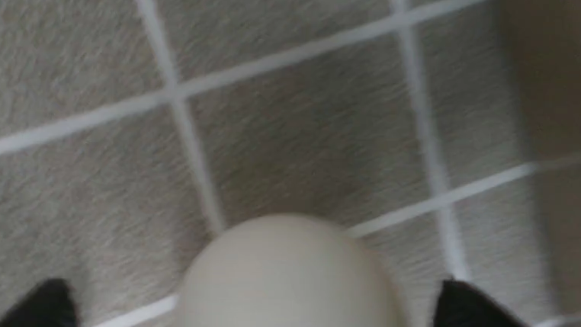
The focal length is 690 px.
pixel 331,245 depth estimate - 0.107 meters.
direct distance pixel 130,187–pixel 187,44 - 0.028 meters.
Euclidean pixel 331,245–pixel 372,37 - 0.047 meters.
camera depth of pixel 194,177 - 0.127 meters.
